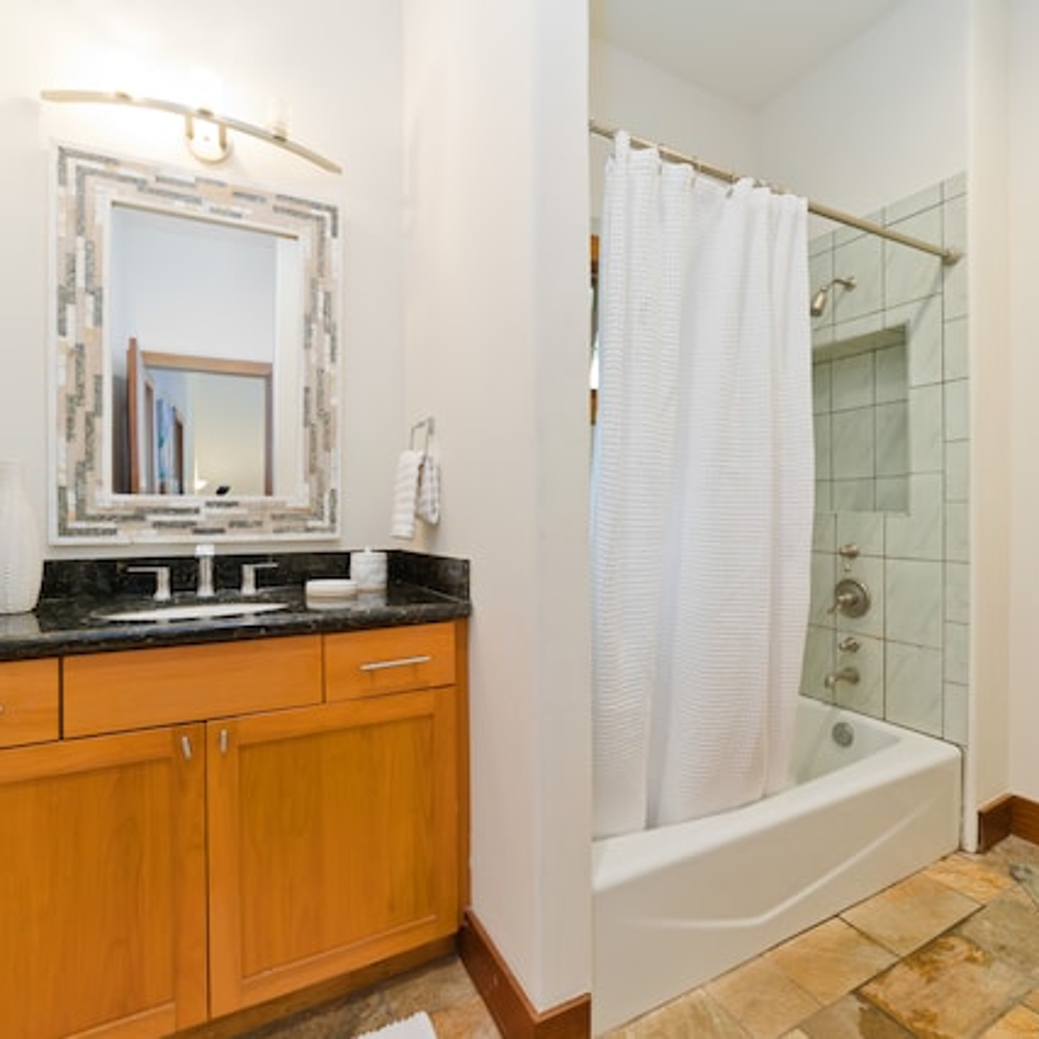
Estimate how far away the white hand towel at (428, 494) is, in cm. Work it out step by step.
Edge pixels: (428, 453), (428, 525)
Physical size: about 19.2 cm
Size in the image = 525 - 453 = 72 px
Focal length: about 590 px
Depth = focal length * physical size / size in the image = 590 * 19.2 / 72 = 157.3 cm
